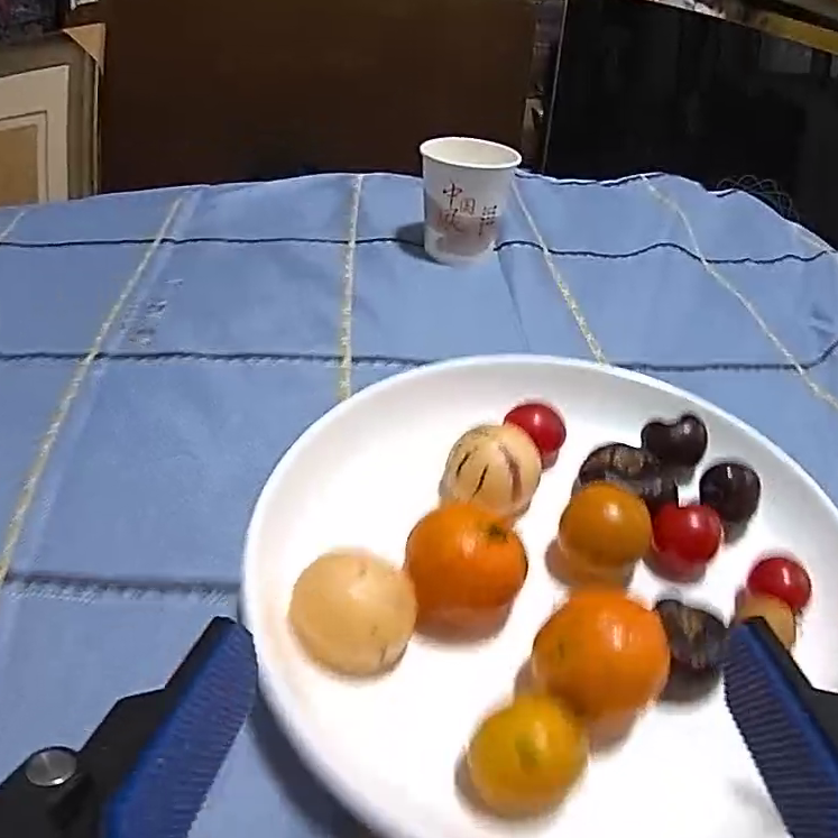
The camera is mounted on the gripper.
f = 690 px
**would the paper cup be more than 14 cm across**
no

**What depth does the camera see the white plate at (cm)? A rough figure will do.**
around 20 cm

**Roughly how far is the small red tomato near (x=780, y=577) from the white plate near (x=668, y=819) in the actual scene (cm)? A rough figure will do.**
around 11 cm

**which is deeper the paper cup or the small red tomato near (x=780, y=577)**
the paper cup

